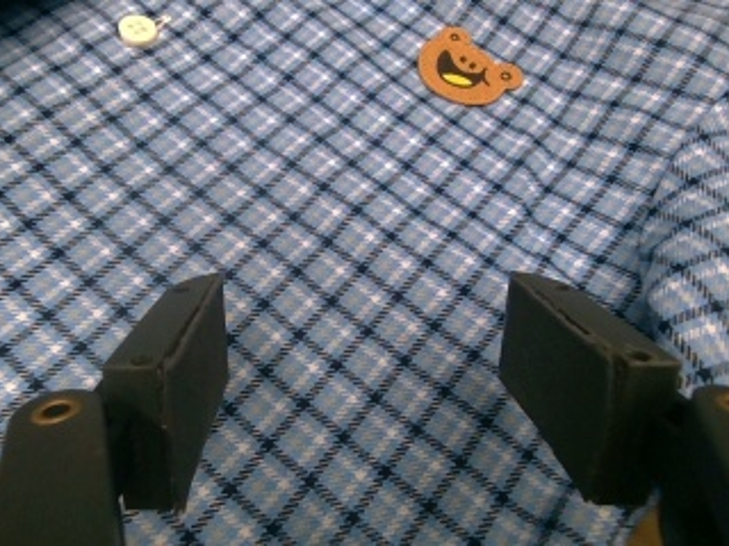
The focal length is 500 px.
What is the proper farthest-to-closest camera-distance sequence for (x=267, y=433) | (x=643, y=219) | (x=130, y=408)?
1. (x=643, y=219)
2. (x=267, y=433)
3. (x=130, y=408)

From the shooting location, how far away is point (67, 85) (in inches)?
5.55

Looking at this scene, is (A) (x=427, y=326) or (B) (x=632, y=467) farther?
(A) (x=427, y=326)

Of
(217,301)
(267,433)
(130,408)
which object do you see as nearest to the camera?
(130,408)

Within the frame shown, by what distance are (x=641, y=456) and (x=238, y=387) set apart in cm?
9.0

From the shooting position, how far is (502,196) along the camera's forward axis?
0.532 feet

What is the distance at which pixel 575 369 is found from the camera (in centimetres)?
8.2

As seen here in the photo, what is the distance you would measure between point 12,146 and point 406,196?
0.382ft

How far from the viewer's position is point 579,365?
80 mm

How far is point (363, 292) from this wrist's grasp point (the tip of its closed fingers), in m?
0.03

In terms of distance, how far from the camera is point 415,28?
0.17 meters

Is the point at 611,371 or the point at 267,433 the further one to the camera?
the point at 267,433

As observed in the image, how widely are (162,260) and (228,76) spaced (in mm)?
64

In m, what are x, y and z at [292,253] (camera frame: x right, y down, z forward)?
(-0.021, -0.006, 0.144)

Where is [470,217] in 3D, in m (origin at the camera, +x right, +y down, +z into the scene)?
(0.033, -0.017, 0.158)

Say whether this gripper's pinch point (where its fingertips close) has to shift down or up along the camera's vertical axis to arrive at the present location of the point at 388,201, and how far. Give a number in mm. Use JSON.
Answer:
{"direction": "up", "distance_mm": 29}

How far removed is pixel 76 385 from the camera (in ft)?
0.39

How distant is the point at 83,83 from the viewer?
5.60 inches

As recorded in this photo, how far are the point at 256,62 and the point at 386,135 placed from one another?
0.159 ft

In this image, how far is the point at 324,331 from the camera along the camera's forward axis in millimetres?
138

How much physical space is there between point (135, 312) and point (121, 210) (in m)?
0.03

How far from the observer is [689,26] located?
17.3cm

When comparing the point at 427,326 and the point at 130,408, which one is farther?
the point at 427,326

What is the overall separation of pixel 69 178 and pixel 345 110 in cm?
8.6

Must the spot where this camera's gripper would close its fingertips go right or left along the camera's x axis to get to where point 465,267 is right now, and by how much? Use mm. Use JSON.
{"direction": "right", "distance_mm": 31}

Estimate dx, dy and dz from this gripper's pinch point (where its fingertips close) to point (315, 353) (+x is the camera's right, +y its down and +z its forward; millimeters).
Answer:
(-12, 16, 23)

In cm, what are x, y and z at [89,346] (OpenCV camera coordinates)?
(-7.2, 1.9, 12.3)
